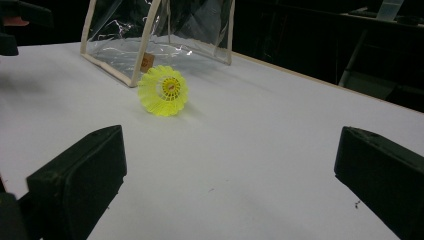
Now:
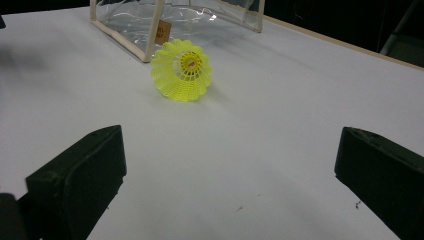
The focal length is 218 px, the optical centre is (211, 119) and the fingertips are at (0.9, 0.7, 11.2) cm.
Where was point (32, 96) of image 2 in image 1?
[31, 112]
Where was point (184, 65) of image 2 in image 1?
[165, 88]
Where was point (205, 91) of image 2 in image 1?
[183, 107]
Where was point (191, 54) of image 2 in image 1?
[171, 79]
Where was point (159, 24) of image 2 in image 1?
[144, 55]
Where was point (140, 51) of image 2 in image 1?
[126, 78]
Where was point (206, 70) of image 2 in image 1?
[183, 90]
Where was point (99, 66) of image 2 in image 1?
[90, 90]
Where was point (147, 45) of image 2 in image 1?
[133, 73]
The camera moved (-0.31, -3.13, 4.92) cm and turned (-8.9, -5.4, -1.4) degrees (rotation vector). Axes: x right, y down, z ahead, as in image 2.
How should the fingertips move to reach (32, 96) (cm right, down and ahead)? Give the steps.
Same point in image 1: (31, 112)
Lens distortion: small
Corrected for the turn = (31, 112) rotated by (8.9, 5.4, 1.4) degrees = (61, 75)
Shift in x = 61 - 32 = 29 px
Pixels from centre = 61 - 211 = -150 px
Depth = (focal length * move right - pixels from centre * move ahead) / shift = (218 * (-0.31) - (-150) * 4.92) / 29 = (-67.58 - (-738)) / 29 = 670.42 / 29 = 23.1 cm
Right of the camera: about -19.2 cm
Down from the camera: about -2.5 cm
Offset = (right, down, depth) - fingertips = (-19.2, -2.5, 23.1) - (0.9, 0.7, 11.2) = (-20.1, -3.2, 11.9) cm
Is that point where the fingertips would close? no
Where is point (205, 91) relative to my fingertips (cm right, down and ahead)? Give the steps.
Same point in image 1: (183, 107)
Lens distortion: small
Corrected for the turn = (183, 107) rotated by (8.9, 5.4, 1.4) degrees = (204, 72)
Shift in y = 72 - 91 = -19 px
Pixels from centre = 72 - 119 = -47 px
Depth = (focal length * move down - pixels from centre * move ahead) / shift = (218 * (-3.13) - (-47) * 4.92) / (-19) = (-682.34 - (-231.24)) / (-19) = -451.1 / (-19) = 23.7 cm
Right of the camera = (x - centre x) * depth / focal length = (205 - 211) * 23.7 / 218 = -0.7 cm
Down from the camera = (y - centre y) * depth / focal length = (91 - 119) * 23.7 / 218 = -3.0 cm
Offset = (right, down, depth) - fingertips = (-0.7, -3.0, 23.7) - (0.9, 0.7, 11.2) = (-1.6, -3.7, 12.5) cm
Is that point where the fingertips would close? no
